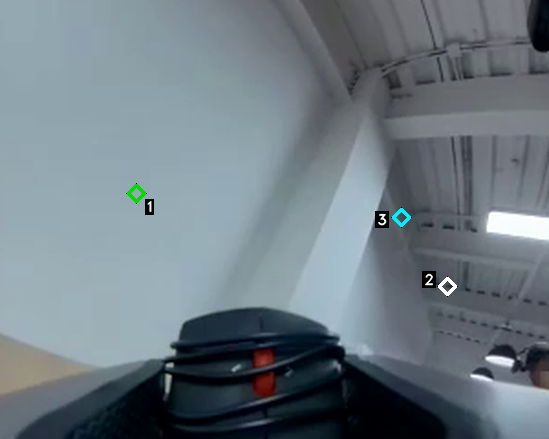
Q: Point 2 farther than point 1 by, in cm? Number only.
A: 341.8
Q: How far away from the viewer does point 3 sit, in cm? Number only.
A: 266.5
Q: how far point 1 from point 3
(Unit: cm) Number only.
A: 250.8
